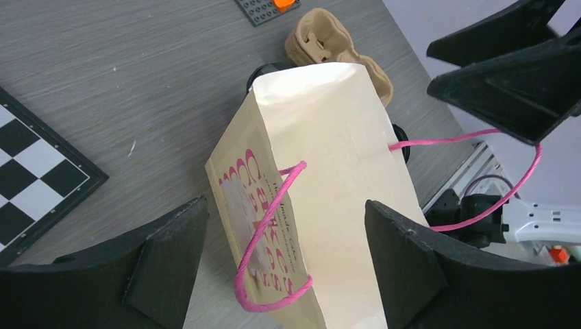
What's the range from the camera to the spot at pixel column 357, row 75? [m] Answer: 0.259 metres
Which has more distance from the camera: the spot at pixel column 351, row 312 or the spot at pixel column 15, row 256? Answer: the spot at pixel column 15, row 256
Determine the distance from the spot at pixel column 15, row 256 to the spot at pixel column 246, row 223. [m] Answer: 0.256 metres
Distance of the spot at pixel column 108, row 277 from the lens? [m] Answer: 0.067 metres
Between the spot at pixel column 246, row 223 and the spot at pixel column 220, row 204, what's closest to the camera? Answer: the spot at pixel column 246, row 223
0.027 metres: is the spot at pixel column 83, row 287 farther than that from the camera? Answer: yes
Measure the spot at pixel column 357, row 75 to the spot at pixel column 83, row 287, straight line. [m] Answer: 0.247 metres
